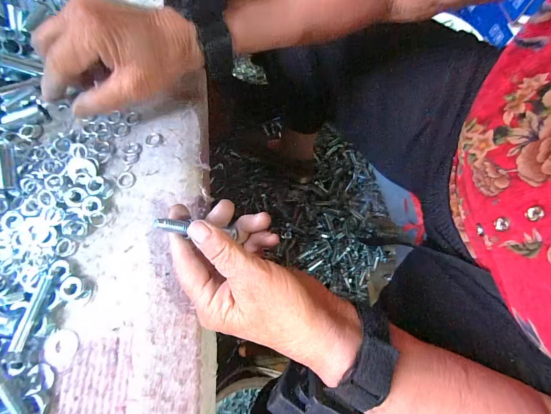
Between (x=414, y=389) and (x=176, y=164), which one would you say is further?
(x=176, y=164)

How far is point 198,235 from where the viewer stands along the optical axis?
18.6 centimetres

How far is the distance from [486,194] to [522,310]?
0.324 feet

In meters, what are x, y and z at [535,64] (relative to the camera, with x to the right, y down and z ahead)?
(0.189, -0.103, 0.207)

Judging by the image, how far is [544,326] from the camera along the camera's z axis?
218 mm

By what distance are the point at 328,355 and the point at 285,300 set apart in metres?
0.043

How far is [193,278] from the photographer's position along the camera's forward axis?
0.185m

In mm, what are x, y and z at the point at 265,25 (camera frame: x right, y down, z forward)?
(-8, -152, 239)

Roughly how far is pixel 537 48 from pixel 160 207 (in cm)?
31.2

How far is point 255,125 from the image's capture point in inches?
30.11

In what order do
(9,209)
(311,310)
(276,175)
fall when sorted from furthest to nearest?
(276,175)
(9,209)
(311,310)

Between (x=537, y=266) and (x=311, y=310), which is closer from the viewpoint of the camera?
(x=311, y=310)

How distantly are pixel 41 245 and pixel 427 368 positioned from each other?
0.951ft

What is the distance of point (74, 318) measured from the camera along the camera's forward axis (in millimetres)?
210

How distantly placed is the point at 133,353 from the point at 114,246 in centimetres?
8.1

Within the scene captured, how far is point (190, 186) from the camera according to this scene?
240 millimetres

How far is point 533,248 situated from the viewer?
21.5 cm

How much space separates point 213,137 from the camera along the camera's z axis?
0.756 metres

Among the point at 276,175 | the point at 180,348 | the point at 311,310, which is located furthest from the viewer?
the point at 276,175

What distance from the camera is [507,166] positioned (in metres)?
0.226

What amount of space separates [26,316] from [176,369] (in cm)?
11.3

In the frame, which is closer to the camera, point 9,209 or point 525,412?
point 525,412

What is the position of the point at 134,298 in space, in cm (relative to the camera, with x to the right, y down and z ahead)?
(-10.3, 6.7, 20.9)
